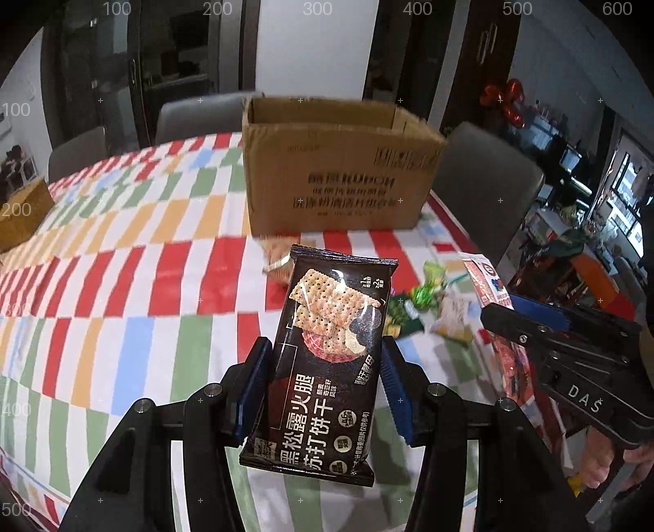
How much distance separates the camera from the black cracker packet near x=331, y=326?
0.115 meters

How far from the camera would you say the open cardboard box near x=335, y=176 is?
0.258 meters

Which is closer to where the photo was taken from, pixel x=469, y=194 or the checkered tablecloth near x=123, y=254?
the checkered tablecloth near x=123, y=254

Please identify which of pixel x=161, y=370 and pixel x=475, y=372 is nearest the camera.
pixel x=161, y=370

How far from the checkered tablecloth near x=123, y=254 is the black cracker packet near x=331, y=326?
0.331 meters

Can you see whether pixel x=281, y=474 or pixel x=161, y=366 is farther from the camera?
pixel x=161, y=366

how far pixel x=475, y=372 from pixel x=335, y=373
0.205 meters

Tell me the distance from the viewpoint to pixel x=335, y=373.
0.105 meters

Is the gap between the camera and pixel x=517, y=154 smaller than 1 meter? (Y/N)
Y

